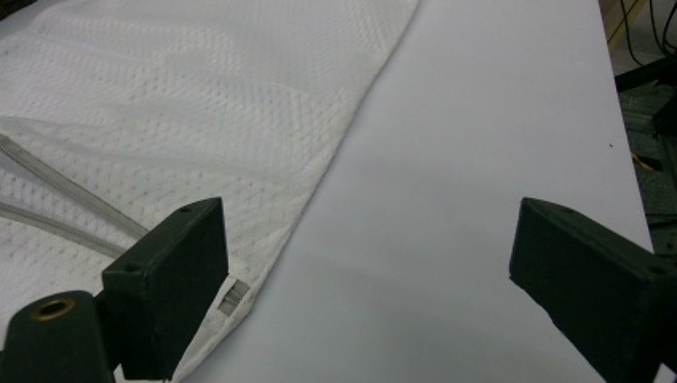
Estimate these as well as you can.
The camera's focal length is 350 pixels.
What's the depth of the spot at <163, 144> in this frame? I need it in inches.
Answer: 7.7 in.
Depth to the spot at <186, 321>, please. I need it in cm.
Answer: Its depth is about 7.5 cm.
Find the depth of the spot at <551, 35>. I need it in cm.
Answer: Looks like 26.2 cm.
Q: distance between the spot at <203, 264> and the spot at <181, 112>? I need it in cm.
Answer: Around 15.6 cm, point to point.
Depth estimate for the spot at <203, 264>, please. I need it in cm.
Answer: The camera is 8.3 cm from the spot at <203, 264>.
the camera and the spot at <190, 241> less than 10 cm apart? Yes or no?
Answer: yes
